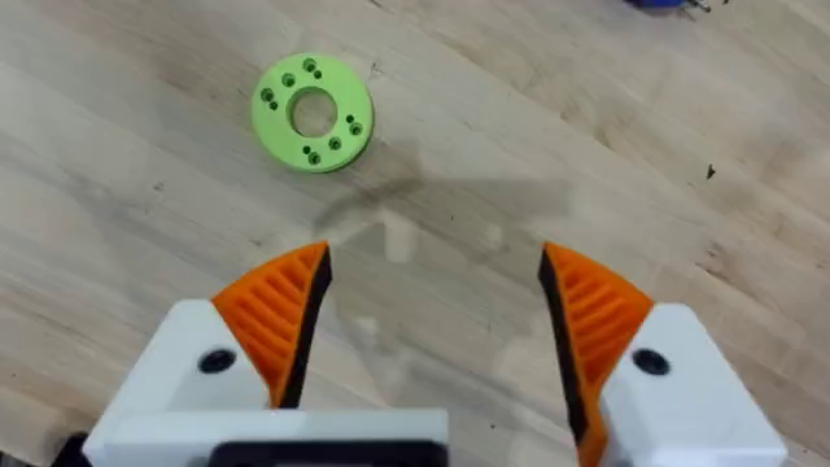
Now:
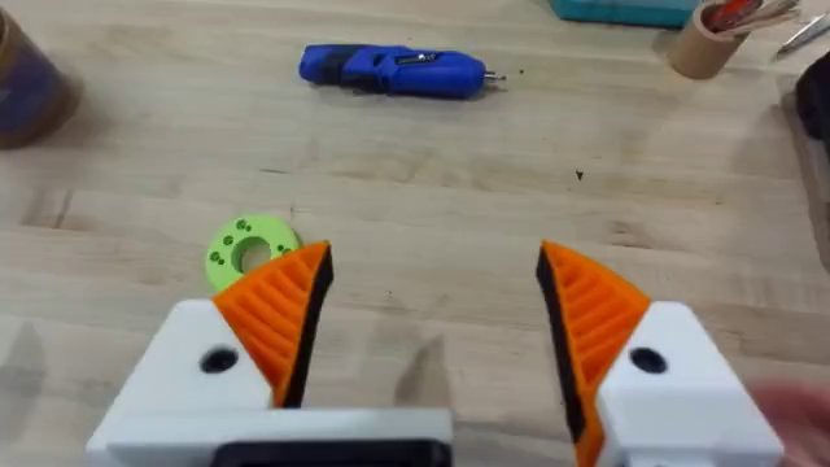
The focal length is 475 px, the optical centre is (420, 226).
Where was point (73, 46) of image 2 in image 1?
out of view
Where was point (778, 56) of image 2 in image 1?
out of view
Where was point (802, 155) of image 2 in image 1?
out of view
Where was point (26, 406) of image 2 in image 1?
out of view
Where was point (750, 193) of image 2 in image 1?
out of view
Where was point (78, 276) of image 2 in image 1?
out of view
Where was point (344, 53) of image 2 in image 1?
out of view
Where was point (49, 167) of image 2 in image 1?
out of view
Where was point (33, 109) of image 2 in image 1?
out of view
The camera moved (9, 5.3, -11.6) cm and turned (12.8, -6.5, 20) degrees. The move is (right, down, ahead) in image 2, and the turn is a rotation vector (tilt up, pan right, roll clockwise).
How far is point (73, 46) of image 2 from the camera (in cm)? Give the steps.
In image 1: out of view, so can't triangulate
Estimated depth ≈ 53.9 cm
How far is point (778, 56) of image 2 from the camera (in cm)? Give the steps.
In image 1: out of view, so can't triangulate
Estimated depth ≈ 50.3 cm
